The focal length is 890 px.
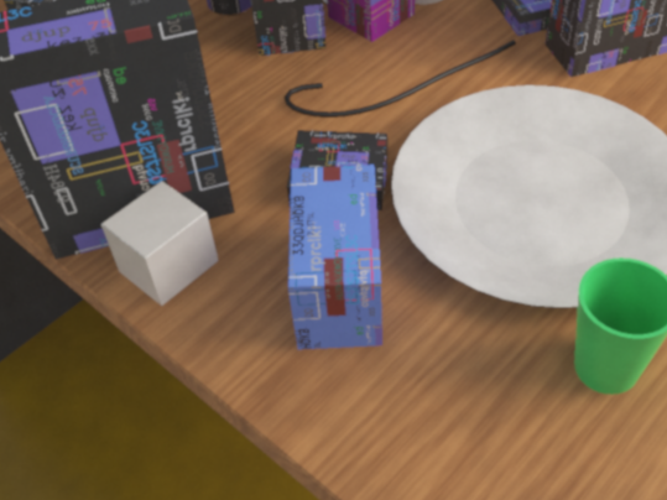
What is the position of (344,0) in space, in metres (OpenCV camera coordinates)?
(0.012, -0.263, 0.938)

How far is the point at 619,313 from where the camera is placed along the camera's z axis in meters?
0.661

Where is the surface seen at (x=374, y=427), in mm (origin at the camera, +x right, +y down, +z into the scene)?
(30, 130, 653)

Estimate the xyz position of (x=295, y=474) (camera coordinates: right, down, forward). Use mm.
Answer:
(-28, 164, 654)

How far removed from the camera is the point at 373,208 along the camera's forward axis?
0.682 meters

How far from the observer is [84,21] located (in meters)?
0.641

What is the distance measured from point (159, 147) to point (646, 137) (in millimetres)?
436

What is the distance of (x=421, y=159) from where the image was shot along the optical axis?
0.805 meters

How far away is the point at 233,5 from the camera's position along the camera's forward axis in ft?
3.196

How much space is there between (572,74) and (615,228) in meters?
0.207

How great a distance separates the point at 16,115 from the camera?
0.656 metres

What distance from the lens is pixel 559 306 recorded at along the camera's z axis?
0.683m

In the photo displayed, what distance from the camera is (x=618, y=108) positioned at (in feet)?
2.709

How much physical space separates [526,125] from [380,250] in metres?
0.202

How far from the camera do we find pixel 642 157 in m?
0.796

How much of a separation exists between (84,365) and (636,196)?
108.0cm

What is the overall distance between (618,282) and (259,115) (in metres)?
0.401
